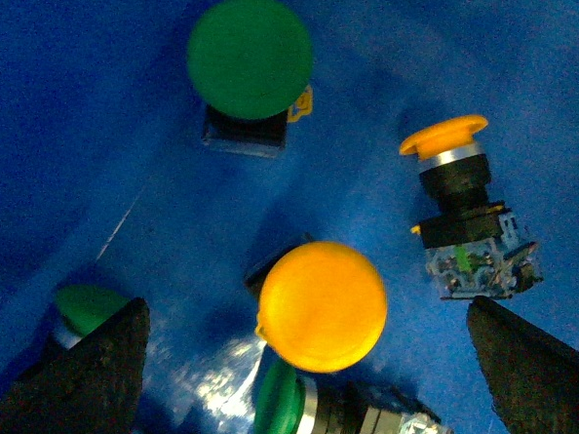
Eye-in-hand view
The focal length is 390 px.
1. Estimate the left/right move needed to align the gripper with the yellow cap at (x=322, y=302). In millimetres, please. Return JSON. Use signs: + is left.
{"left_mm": -7}
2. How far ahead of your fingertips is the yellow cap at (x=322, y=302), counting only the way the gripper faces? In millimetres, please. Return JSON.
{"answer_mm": 8}
